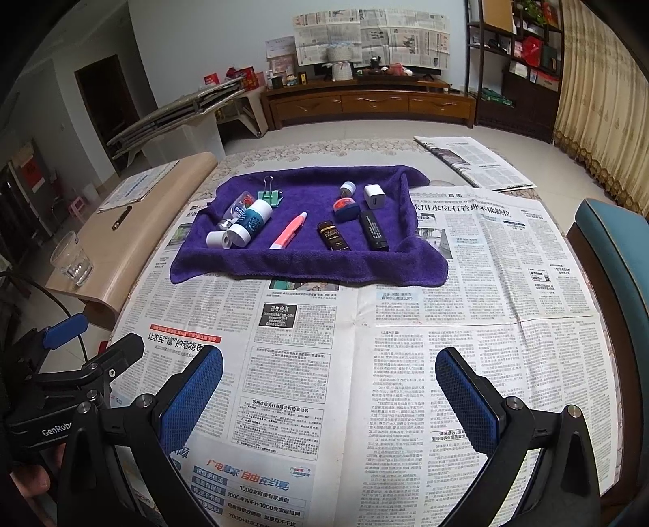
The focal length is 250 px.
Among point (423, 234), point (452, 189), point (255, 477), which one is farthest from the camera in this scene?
point (452, 189)

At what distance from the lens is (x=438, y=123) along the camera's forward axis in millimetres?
1672

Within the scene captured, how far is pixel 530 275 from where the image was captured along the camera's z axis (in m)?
0.260

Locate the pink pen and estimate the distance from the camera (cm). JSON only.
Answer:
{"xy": [289, 230], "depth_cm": 34.1}

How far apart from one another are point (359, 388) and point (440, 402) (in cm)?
8.0

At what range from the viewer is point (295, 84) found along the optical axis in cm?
159.9

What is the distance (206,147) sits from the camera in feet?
4.399

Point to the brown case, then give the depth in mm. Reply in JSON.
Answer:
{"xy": [333, 236], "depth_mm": 323}

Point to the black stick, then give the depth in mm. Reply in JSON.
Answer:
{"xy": [374, 230], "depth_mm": 320}

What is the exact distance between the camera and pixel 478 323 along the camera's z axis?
237 millimetres

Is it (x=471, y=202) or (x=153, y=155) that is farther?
(x=153, y=155)

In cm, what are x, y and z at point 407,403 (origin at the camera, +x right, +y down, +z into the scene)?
(7.2, 11.6, 20.1)

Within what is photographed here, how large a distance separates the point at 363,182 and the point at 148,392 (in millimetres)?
450

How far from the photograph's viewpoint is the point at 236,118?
1701mm

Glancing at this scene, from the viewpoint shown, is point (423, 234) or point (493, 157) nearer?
point (423, 234)

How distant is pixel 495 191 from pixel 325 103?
1.838m

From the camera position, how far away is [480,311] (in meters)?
0.245

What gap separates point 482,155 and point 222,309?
0.627 meters

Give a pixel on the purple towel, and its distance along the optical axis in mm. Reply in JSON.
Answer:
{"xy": [308, 272], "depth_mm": 292}

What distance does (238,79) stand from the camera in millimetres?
1272

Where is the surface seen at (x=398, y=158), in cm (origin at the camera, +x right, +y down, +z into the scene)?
(14.6, -25.2, 47.5)
